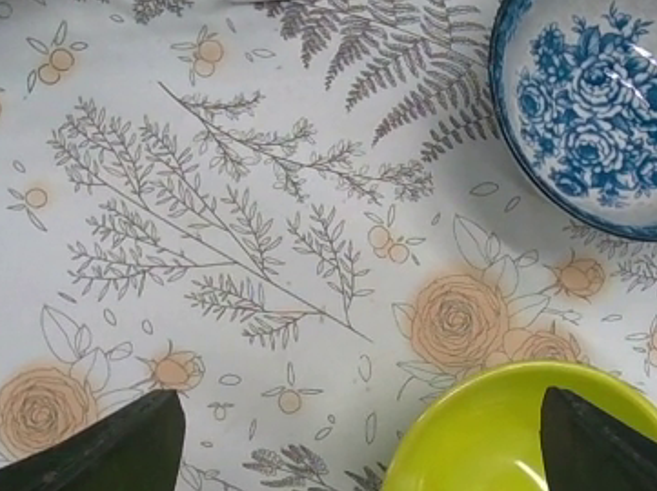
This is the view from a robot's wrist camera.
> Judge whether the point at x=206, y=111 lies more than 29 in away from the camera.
nope
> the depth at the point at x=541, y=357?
The depth is 0.292 m.
